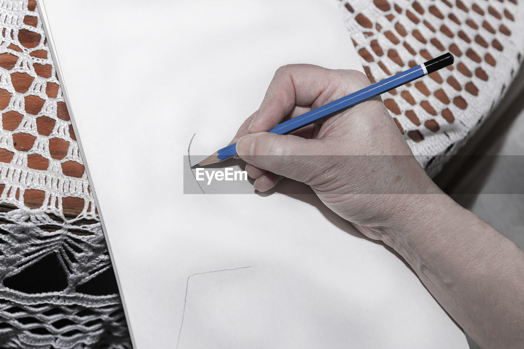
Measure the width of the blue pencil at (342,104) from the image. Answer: 0.7 centimeters
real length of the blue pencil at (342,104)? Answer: 16.8 centimeters
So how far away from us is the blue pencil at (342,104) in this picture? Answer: 27.5 centimeters
